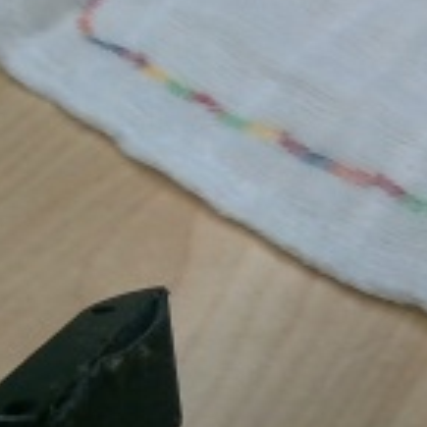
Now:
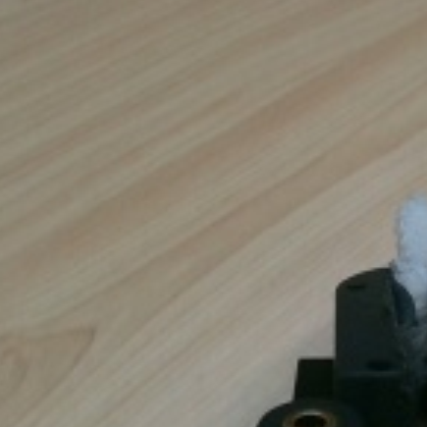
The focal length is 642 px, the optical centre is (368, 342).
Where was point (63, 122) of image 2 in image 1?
out of view
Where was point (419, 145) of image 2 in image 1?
out of view
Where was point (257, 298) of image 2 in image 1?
out of view
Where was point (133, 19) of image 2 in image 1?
out of view
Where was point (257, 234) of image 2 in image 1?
out of view
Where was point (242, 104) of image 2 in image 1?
out of view
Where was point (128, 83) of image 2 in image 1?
out of view
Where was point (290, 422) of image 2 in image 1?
on the gripper
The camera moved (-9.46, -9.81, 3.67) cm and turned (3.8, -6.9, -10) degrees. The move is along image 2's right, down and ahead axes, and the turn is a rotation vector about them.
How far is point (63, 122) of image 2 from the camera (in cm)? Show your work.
In image 1: out of view, so can't triangulate
Depth ≈ 22.8 cm
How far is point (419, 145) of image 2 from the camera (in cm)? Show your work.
In image 1: out of view, so can't triangulate
Depth ≈ 22.2 cm
